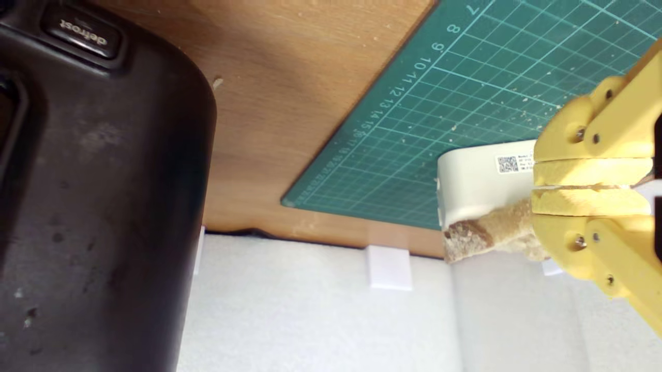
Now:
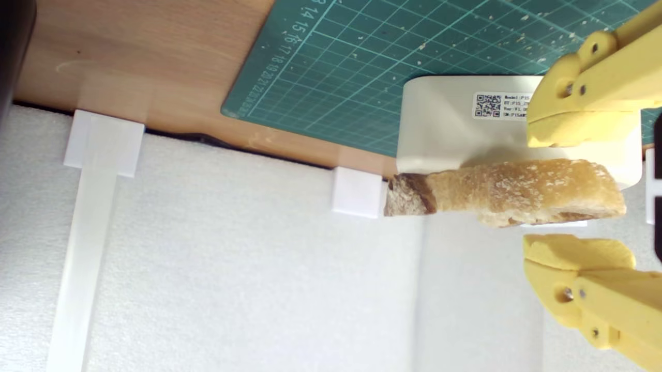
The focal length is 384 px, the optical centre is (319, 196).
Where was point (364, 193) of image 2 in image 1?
[395, 267]
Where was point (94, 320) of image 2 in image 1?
out of view
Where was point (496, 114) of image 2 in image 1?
[516, 169]
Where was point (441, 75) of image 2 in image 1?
[467, 147]
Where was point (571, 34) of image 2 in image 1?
[557, 106]
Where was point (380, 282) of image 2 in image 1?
[426, 353]
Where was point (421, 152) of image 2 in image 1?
[466, 203]
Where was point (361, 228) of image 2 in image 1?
[399, 301]
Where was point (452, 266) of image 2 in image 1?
[492, 327]
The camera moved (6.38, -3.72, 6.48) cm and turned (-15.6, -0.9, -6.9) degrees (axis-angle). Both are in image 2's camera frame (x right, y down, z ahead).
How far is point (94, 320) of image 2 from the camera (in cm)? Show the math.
In image 1: out of view, so can't triangulate
Estimated depth ≈ 44.0 cm
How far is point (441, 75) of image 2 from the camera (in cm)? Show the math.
In image 1: (467, 147)
Lens distortion: small
Without the rotation = (467, 147) rotated by (15.6, 0.9, 6.9) degrees = (496, 54)
Parallax in x = 496 - 441 = 55 px
Pixels from centre = 496 - 319 = 177 px
Depth = (focal length · move right - pixels from centre · move ahead) / parallax = (384 · 6.38 - 177 · 6.48) / 55 = (2449.92 - 1146.96) / 55 = 1302.96 / 55 = 23.7 cm
